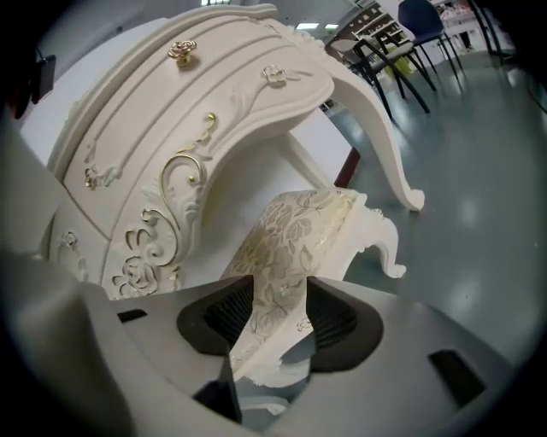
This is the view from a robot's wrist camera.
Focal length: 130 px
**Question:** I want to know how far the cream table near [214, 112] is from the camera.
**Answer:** 4.0 in

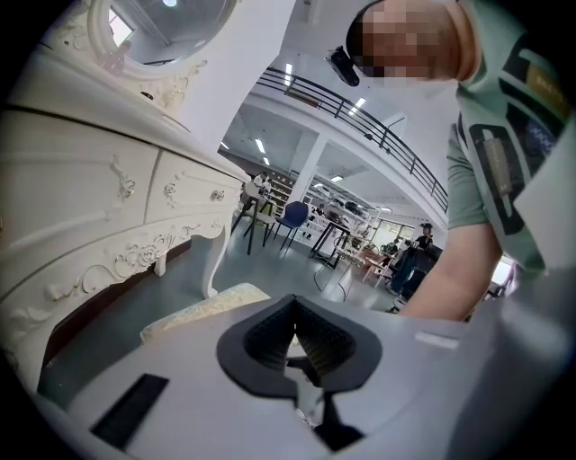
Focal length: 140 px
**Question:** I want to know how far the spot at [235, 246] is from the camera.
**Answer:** 62.7 in

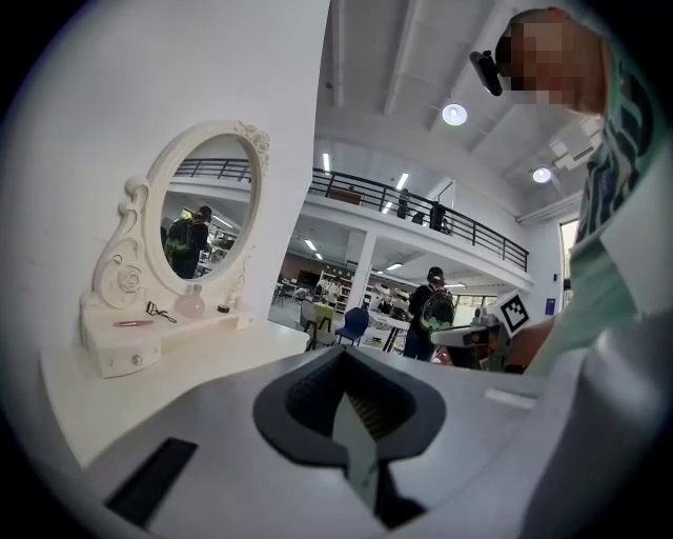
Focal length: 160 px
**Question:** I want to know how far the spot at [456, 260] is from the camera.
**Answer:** 129.5 in

